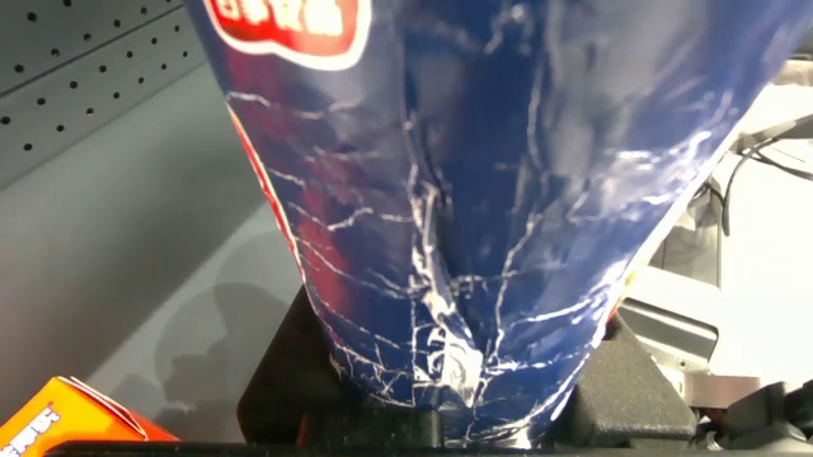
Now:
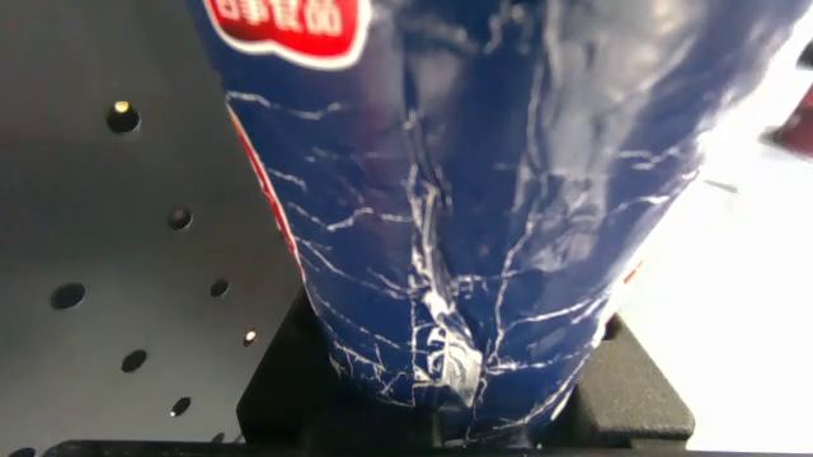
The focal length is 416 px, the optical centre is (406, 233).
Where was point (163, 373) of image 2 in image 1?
out of view
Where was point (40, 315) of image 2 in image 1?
out of view
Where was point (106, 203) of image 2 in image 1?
out of view
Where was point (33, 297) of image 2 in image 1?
out of view
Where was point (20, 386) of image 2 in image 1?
out of view
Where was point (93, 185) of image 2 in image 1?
out of view
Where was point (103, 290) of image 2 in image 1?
out of view
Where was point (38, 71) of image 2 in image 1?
out of view
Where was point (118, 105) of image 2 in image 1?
out of view
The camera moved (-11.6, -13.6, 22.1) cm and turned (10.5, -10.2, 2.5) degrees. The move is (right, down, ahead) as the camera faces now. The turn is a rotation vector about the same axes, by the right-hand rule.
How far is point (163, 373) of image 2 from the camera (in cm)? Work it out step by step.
Match in image 1: out of view, so can't triangulate
Depth ≈ 10.0 cm
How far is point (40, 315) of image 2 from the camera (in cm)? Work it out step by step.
Match in image 1: out of view, so can't triangulate
Depth ≈ 7.3 cm
